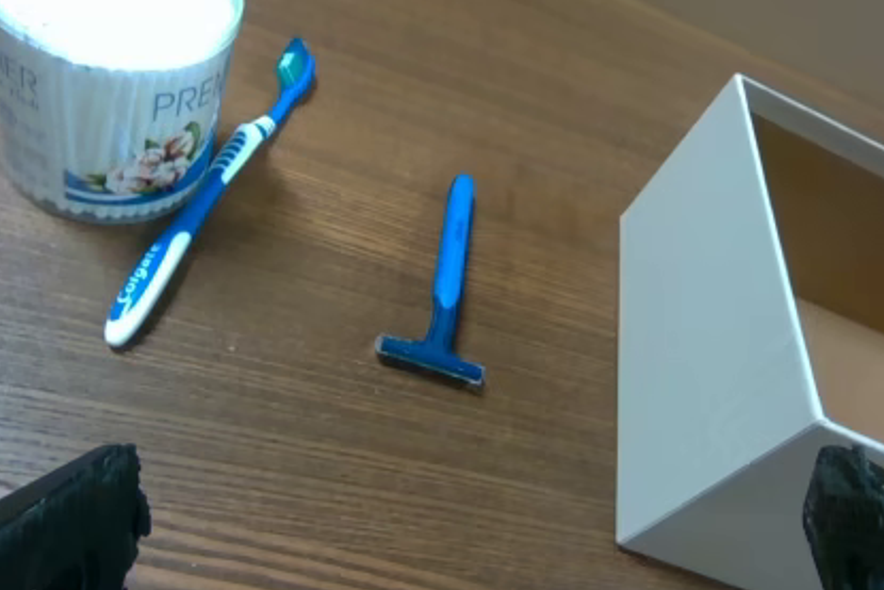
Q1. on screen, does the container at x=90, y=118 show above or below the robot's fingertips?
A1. Above

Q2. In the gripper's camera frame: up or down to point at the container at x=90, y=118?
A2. Up

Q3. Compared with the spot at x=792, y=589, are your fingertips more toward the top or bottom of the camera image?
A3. Top

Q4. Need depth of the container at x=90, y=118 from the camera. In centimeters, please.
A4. 21.7 cm

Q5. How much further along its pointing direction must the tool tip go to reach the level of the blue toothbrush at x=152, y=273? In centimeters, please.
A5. 14.0 cm

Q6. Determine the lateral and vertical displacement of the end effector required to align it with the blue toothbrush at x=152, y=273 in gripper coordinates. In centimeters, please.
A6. 11.3 cm to the left, 4.6 cm down

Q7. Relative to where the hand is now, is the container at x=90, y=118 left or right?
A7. Left

